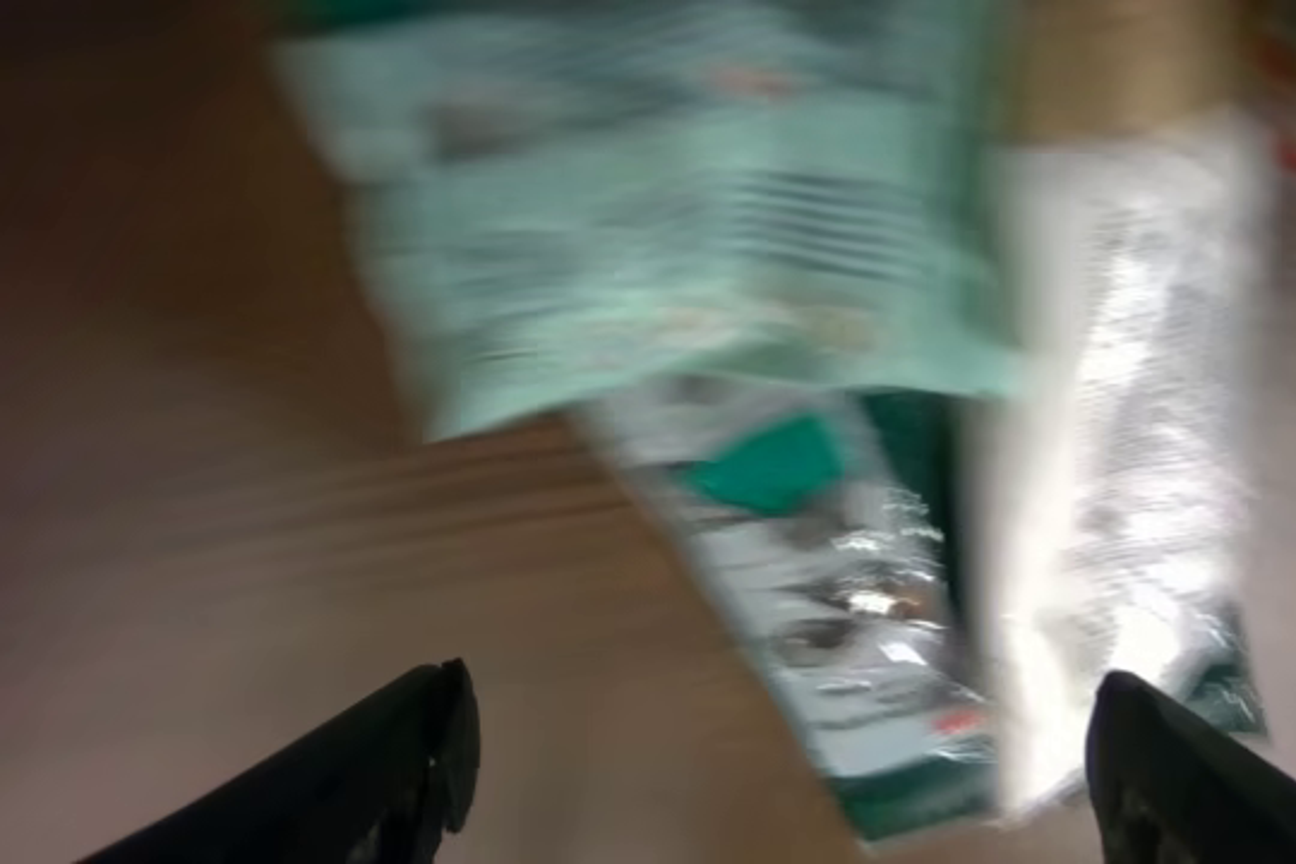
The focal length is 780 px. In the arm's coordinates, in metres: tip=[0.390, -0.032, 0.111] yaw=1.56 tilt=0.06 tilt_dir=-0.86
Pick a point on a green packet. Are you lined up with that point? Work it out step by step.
Green packet: pixel (658, 178)
Spot straight below the gripper: (781, 386)
Error right in the image: about -0.023 m
Error up in the image: about 0.051 m
Image right, in the arm's axes = (cos(yaw), sin(yaw)) = (cos(1.56), sin(1.56)) = (0.011, 1.000)
Image up, in the arm's axes = (-sin(yaw), cos(yaw)) = (-1.000, 0.011)
Move = error right * image right + error up * image up = -0.023 * (0.011, 1.000) + 0.051 * (-1.000, 0.011) = (-0.051, -0.022) m
Target = tip + move = (0.390, -0.032) + (-0.051, -0.022) = (0.339, -0.054) m
Distance to move = sqrt((-0.051)^2 + (-0.022)^2) = 0.056 m
Lined up (within 0.02 m)? 0.056 >= 0.02, so no
